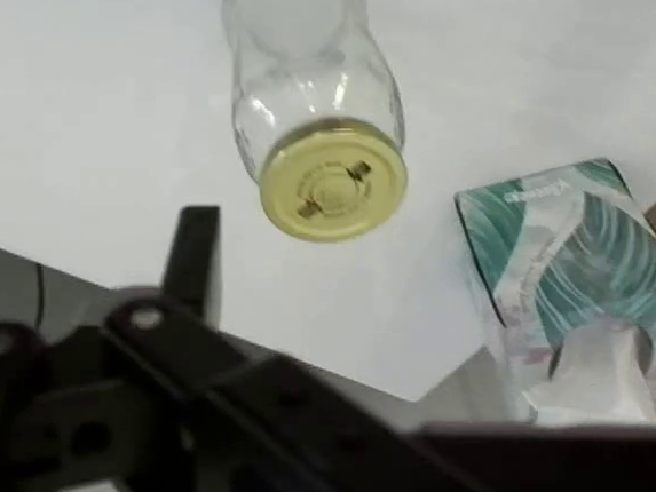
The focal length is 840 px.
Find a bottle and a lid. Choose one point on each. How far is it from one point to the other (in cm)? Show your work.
Bottle: pixel (317, 98), depth ≈ 37.6 cm
Lid: pixel (332, 176), depth ≈ 36.5 cm
Offset across the image ≈ 3.5 cm
Depth offset = 37.6 - 36.5 = 1.1 cm
Distance = √(offset across the image² + depth offset²) = √(3.5² + 1.1²) = 3.7 cm
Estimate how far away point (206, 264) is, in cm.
13.0
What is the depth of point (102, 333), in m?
0.111
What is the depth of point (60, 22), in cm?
50.7
